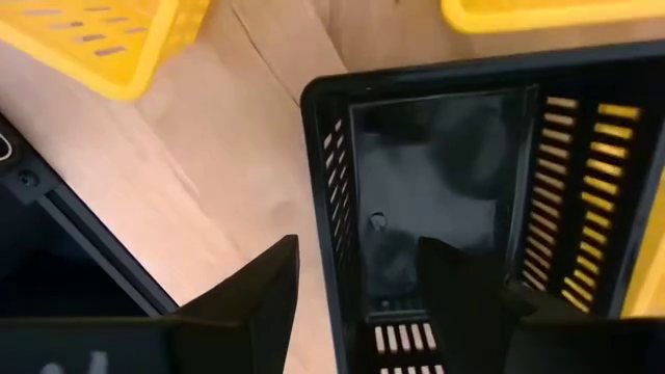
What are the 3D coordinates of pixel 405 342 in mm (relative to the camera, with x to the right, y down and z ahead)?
(45, 93, 202)

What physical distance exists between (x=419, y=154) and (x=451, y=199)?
32mm

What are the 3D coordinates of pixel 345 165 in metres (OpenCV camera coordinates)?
(0.007, -0.011, 0.156)

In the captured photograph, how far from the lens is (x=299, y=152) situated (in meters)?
0.178

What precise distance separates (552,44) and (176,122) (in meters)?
0.182

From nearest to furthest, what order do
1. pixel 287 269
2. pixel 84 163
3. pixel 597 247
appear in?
pixel 287 269 → pixel 597 247 → pixel 84 163

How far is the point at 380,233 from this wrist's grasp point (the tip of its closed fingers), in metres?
0.082

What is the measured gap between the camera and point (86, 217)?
187 mm

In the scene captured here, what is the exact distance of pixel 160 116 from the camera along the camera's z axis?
0.169 meters

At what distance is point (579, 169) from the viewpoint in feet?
0.464

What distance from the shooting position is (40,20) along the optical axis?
112 millimetres

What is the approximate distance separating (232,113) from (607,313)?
18.6 cm

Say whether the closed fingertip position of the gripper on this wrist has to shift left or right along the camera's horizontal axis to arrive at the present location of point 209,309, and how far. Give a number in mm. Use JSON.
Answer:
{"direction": "left", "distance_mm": 32}

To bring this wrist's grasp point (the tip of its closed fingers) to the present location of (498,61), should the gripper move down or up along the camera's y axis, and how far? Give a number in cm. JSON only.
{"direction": "up", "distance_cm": 5.8}

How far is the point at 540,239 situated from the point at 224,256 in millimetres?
175

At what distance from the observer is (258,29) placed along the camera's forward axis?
150mm

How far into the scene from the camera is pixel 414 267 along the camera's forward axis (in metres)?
0.198

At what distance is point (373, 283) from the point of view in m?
0.201

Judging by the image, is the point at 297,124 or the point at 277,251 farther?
the point at 297,124

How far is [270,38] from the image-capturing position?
6.00 inches

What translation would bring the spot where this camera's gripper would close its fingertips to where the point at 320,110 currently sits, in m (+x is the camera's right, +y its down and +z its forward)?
(-0.014, -0.046, 0.009)

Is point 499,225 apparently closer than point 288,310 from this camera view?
No

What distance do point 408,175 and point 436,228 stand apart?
3.6cm

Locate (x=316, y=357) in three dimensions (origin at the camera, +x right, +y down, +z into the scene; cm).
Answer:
(-1.0, 12.0, 23.8)

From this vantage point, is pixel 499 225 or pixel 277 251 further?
pixel 499 225

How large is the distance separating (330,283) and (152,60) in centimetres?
10.1

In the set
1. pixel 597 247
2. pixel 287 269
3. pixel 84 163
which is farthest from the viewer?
pixel 84 163
